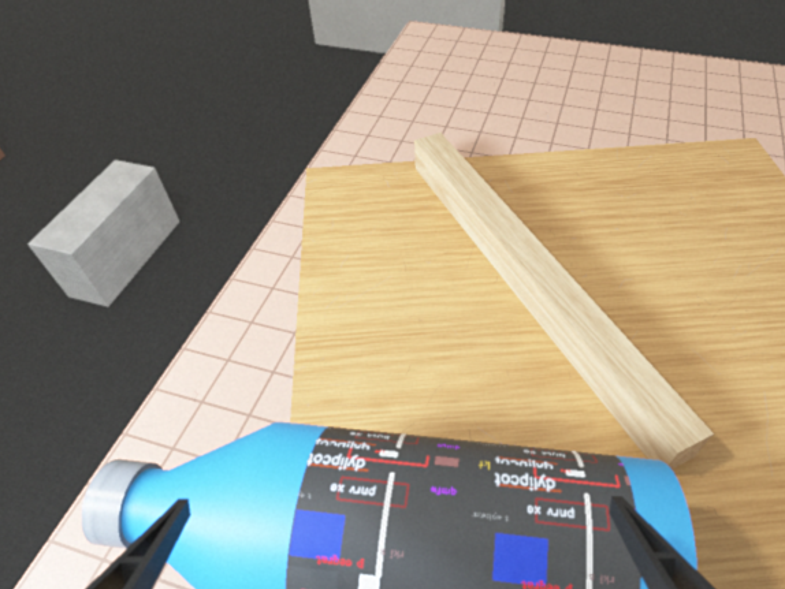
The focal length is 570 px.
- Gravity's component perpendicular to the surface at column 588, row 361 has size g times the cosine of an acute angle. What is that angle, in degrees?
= 90
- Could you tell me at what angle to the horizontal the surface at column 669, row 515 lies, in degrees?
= 6
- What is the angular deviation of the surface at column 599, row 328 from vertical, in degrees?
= 90
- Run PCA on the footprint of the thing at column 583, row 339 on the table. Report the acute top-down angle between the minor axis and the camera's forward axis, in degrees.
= 66
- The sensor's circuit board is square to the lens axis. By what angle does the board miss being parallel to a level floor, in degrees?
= 41
